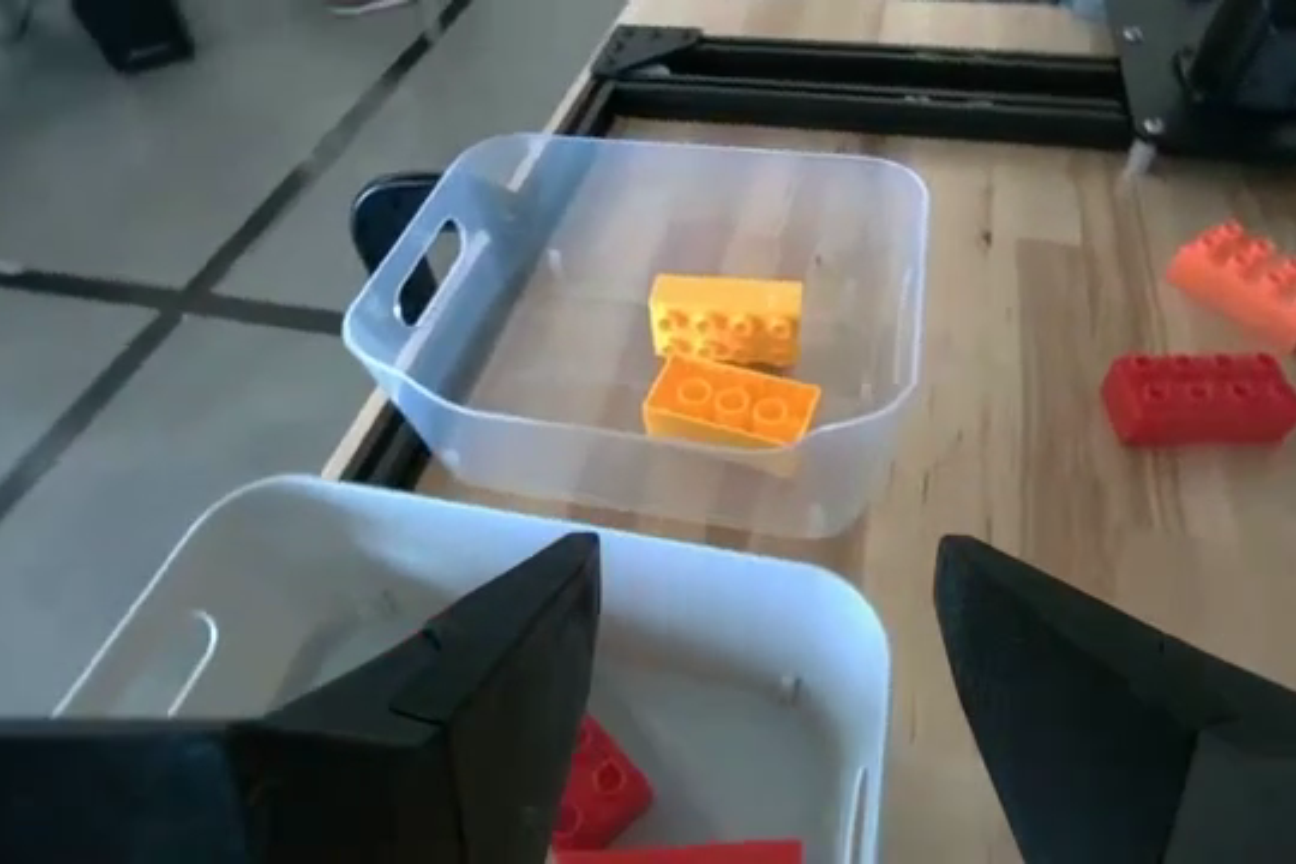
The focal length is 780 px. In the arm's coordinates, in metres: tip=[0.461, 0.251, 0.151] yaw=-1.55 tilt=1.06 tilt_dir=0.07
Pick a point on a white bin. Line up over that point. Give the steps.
White bin: at (740, 699)
Where the gripper would land: (794, 843)
Error right in the image ≈ -0.014 m
Error up in the image ≈ 0.042 m
Image right, in the arm's axes = (cos(yaw), sin(yaw)) = (cos(-1.55), sin(-1.55)) = (0.021, -1.000)
Image up, in the arm's axes = (-sin(yaw), cos(yaw)) = (1.000, 0.021)
Move = error right × image right + error up × image up = -0.014 × (0.021, -1.000) + 0.042 × (1.000, 0.021) = (0.042, 0.015) m
Target = tip + move = (0.461, 0.251) + (0.042, 0.015) = (0.503, 0.266) m
Length of the move = √(0.042² + 0.015²) = 0.045 m
Lined up before moving (within 0.02 m)? 0.045 ≥ 0.02, so no
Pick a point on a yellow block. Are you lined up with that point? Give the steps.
Yellow block: at (723, 320)
Where the gripper would land: (794, 843)
Error right in the image ≈ -0.016 m
Error up in the image ≈ 0.192 m
Image right, in the arm's axes = (cos(yaw), sin(yaw)) = (cos(-1.55), sin(-1.55)) = (0.021, -1.000)
Image up, in the arm's axes = (-sin(yaw), cos(yaw)) = (1.000, 0.021)
Move = error right × image right + error up × image up = -0.016 × (0.021, -1.000) + 0.192 × (1.000, 0.021) = (0.192, 0.020) m
Target = tip + move = (0.461, 0.251) + (0.192, 0.020) = (0.653, 0.271) m
Length of the move = √(0.192² + 0.020²) = 0.193 m
Lined up (within 0.02 m)? 0.193 ≥ 0.02, so no
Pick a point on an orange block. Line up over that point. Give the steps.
Orange block: at (1258, 284)
Where the gripper would land: (794, 843)
Error right in the image ≈ 0.217 m
Error up in the image ≈ 0.212 m
Image right, in the arm's axes = (cos(yaw), sin(yaw)) = (cos(-1.55), sin(-1.55)) = (0.021, -1.000)
Image up, in the arm's axes = (-sin(yaw), cos(yaw)) = (1.000, 0.021)
Move = error right × image right + error up × image up = 0.217 × (0.021, -1.000) + 0.212 × (1.000, 0.021) = (0.217, -0.213) m
Target = tip + move = (0.461, 0.251) + (0.217, -0.213) = (0.678, 0.038) m
Length of the move = √(0.217² + (-0.213)²) = 0.304 m
Lined up before moving (within 0.02 m)? 0.304 ≥ 0.02, so no
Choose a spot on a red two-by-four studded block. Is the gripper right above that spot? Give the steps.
Red two-by-four studded block: at (1182, 397)
Where the gripper would land: (794, 843)
Error right in the image ≈ 0.160 m
Error up in the image ≈ 0.149 m
Image right, in the arm's axes = (cos(yaw), sin(yaw)) = (cos(-1.55), sin(-1.55)) = (0.021, -1.000)
Image up, in the arm's axes = (-sin(yaw), cos(yaw)) = (1.000, 0.021)
Move = error right × image right + error up × image up = 0.160 × (0.021, -1.000) + 0.149 × (1.000, 0.021) = (0.152, -0.157) m
Target = tip + move = (0.461, 0.251) + (0.152, -0.157) = (0.613, 0.094) m
Length of the move = √(0.152² + (-0.157)²) = 0.219 m
Lined up (within 0.02 m)? 0.219 ≥ 0.02, so no
